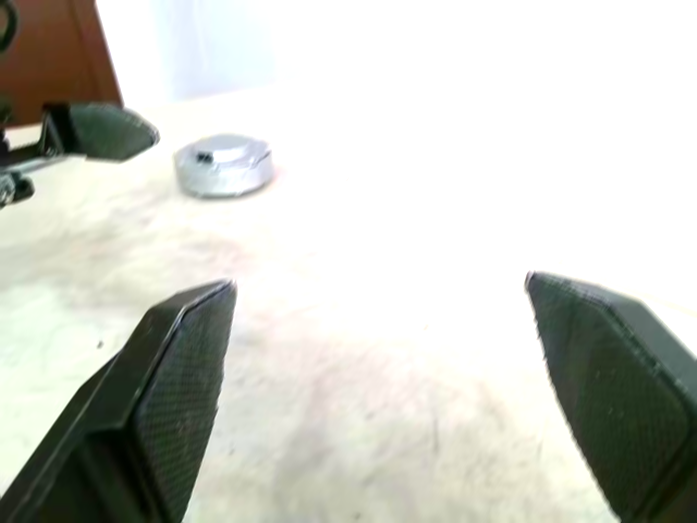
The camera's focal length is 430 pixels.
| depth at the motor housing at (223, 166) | 0.39 m. |
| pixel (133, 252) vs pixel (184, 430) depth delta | 0.25 m. |
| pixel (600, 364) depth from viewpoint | 0.07 m. |
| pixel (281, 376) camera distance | 0.22 m. |
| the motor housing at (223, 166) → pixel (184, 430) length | 0.35 m. |
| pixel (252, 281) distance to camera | 0.29 m. |
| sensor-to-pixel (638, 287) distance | 0.28 m. |
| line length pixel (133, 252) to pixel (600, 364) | 0.32 m. |
